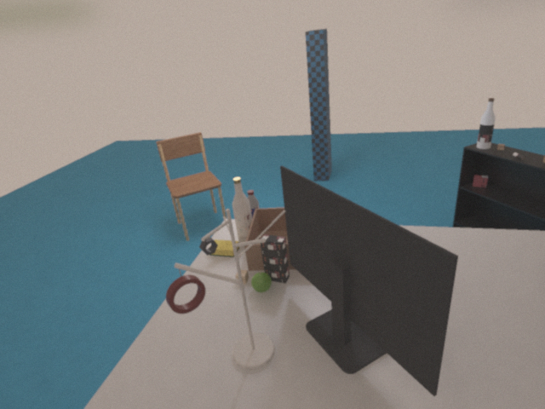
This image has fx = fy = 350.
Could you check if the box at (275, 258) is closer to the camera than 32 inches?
No

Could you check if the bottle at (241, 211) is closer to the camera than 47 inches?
No

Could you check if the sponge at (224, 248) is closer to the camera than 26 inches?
No

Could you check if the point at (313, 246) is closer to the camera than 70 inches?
Yes

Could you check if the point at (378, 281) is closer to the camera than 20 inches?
No

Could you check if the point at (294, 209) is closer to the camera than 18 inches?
No

